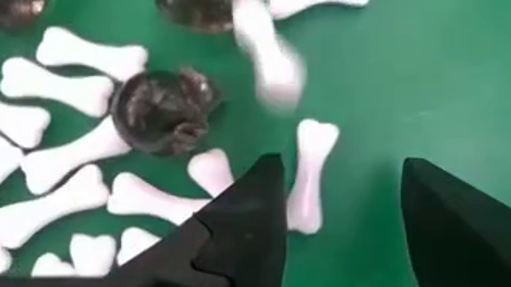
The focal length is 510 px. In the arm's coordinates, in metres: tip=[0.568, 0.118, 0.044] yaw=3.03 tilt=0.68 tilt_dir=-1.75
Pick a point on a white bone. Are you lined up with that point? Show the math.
White bone: pixel (309, 176)
Spot straight below the gripper: (343, 182)
Gap right in the picture ≈ -0.007 m
Gap up in the picture ≈ 0.000 m
Picture right, in the arm's axes = (cos(yaw), sin(yaw)) = (cos(3.03), sin(3.03)) = (-0.994, 0.111)
Picture up, in the arm's axes = (-sin(yaw), cos(yaw)) = (-0.111, -0.994)
Move = gap right × picture right + gap up × picture up = -0.007 × (-0.994, 0.111) + 0.000 × (-0.111, -0.994) = (0.007, -0.001) m
Goal = tip + move = (0.568, 0.118) + (0.007, -0.001) = (0.575, 0.117) m
Length of the move = √(0.007² + (-0.001)²) = 0.007 m
Lined up (within 0.02 m)? 0.007 < 0.02, so yes
